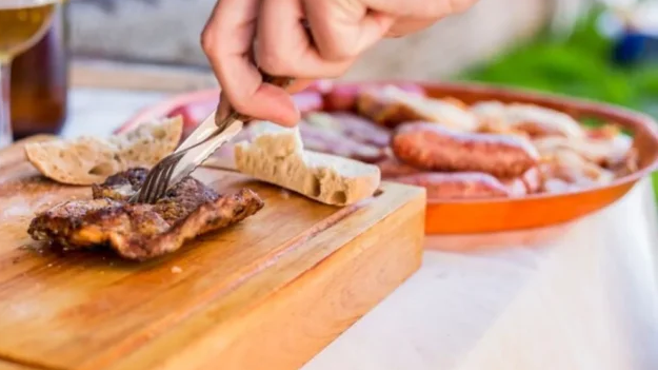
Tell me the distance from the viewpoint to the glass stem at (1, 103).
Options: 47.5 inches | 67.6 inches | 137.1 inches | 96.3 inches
47.5 inches
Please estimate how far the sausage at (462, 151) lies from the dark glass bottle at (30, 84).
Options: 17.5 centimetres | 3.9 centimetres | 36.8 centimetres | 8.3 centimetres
36.8 centimetres
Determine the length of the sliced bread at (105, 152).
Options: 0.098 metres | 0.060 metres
0.098 metres
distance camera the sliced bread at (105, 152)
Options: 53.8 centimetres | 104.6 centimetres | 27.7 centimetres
104.6 centimetres
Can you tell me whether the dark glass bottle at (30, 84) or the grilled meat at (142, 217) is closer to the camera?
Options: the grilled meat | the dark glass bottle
the grilled meat
